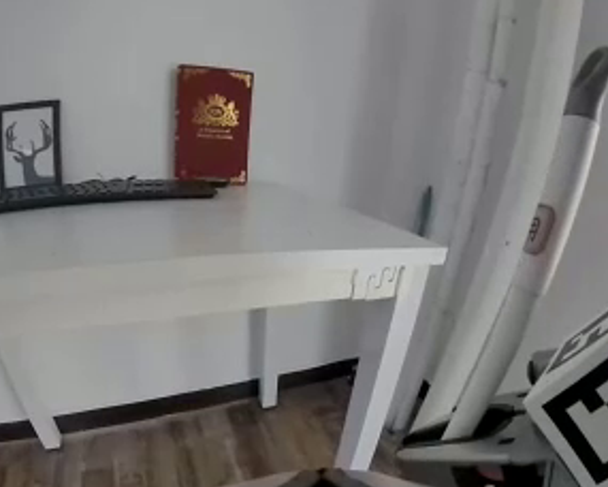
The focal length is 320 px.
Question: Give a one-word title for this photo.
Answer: Desk

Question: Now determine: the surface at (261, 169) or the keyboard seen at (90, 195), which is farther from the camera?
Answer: surface at (261, 169)

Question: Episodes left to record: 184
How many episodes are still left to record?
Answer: 184 episodes

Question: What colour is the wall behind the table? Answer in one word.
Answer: White

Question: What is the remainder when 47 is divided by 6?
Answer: The remainder is 5

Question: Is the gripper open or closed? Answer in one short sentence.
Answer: It isn't clear from this photo whether the gripper is open or closed.

